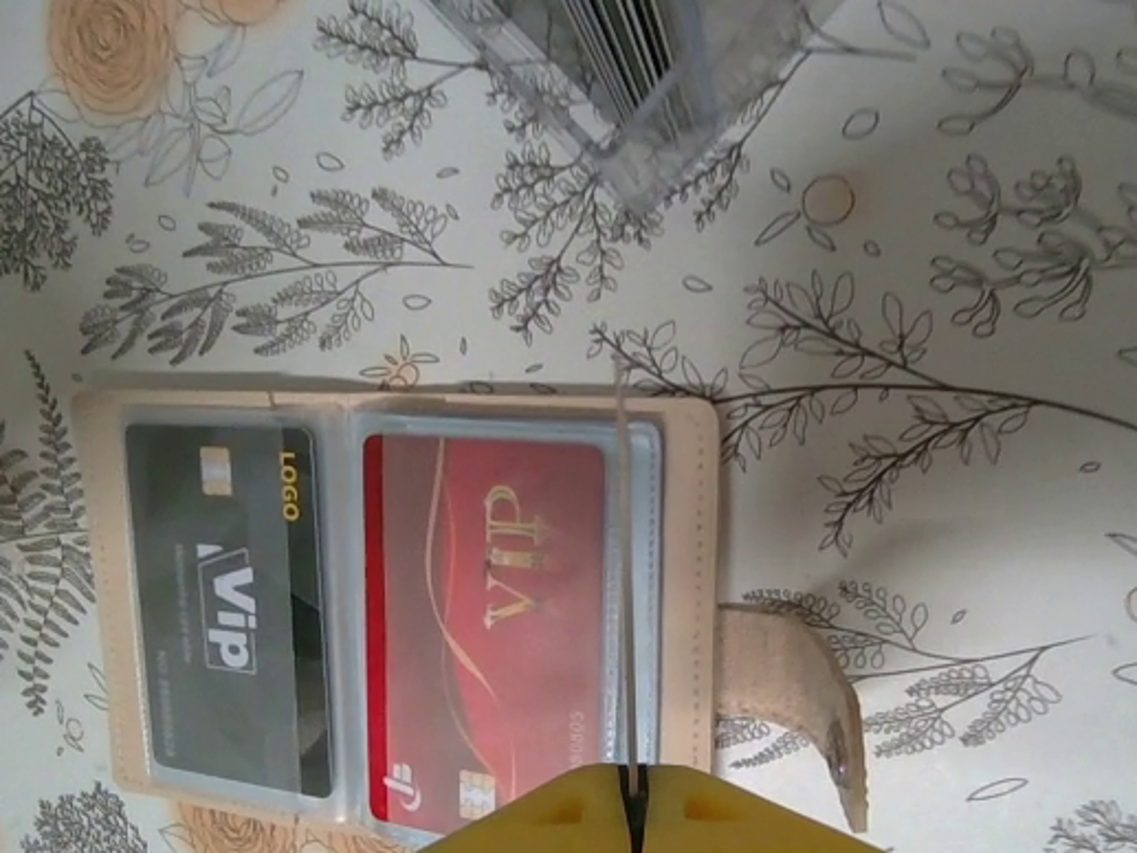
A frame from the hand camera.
How much does the thin credit card at pixel (225,517) measure along its longest side in m? A rough figure will do.
0.08
Find the depth of the red credit card at pixel (482,528). I need it in m. A rough figure will do.
0.17
